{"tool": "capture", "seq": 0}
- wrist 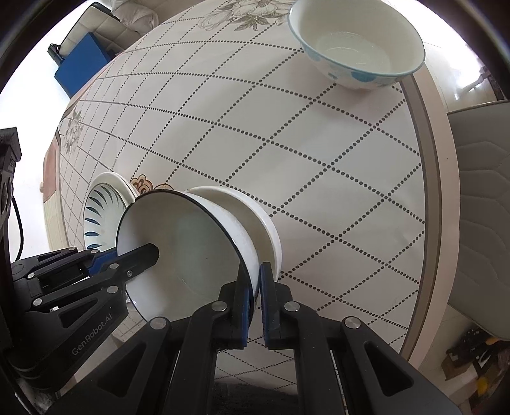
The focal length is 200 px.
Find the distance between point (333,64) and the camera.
9.7cm.
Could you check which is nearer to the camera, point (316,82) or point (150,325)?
Point (150,325).
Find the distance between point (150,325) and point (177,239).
10.1cm.
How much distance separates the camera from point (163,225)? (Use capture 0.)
14.3cm.
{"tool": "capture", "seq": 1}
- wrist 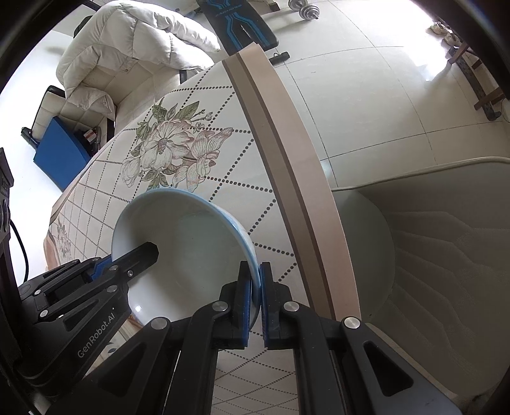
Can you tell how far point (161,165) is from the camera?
23.3cm.
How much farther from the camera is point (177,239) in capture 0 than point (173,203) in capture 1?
2.8cm.
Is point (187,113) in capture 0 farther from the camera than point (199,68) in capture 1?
Nope.
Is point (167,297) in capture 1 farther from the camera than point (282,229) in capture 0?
Nope.
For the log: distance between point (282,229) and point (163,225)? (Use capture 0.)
11.0cm.
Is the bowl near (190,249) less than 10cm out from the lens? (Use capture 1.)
Nope.
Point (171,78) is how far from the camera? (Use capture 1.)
56.1cm.
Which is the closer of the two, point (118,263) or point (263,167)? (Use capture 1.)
Point (118,263).
